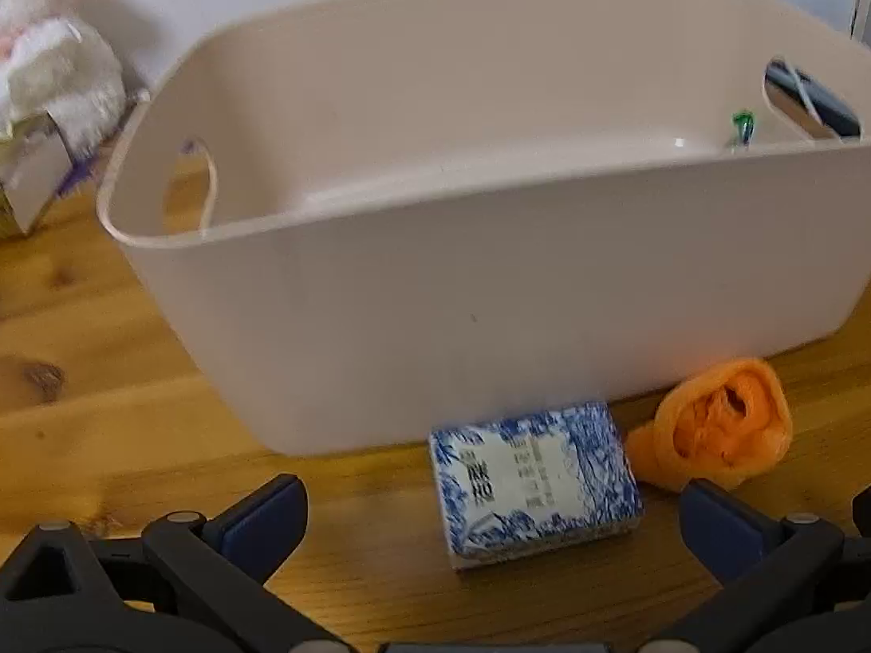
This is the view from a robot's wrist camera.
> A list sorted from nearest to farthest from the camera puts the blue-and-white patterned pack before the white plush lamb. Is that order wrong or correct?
correct
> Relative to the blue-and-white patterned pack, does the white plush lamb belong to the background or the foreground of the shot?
the background
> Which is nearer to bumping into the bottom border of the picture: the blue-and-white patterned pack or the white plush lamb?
the blue-and-white patterned pack
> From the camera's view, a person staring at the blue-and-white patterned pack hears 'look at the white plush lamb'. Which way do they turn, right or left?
left
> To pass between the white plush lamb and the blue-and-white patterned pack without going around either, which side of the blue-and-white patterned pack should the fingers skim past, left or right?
left
